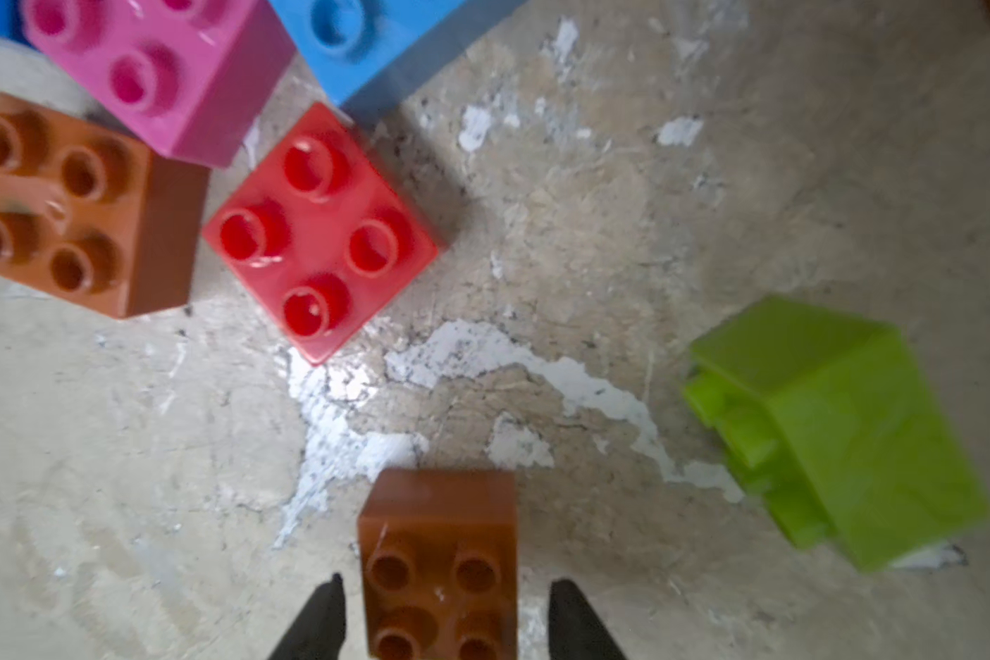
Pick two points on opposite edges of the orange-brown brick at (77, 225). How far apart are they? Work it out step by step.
Actual span ≈ 2.9 cm
Edges: (52, 294), (112, 131)
Span in the image = √((112 - 52)² + (294 - 131)²) = 174 px
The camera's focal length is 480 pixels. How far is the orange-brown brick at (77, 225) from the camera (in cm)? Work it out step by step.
Distance from the camera = focal length · actual span / span in the image = 480 · 2.9 / 174 = 8.0 cm
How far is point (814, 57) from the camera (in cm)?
8.7
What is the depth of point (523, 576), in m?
0.115
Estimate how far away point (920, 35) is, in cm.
8.4
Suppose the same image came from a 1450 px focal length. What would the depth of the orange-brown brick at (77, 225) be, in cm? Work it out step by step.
Distance from the camera = focal length · actual span / span in the image = 1450 · 2.9 / 174 = 24.2 cm
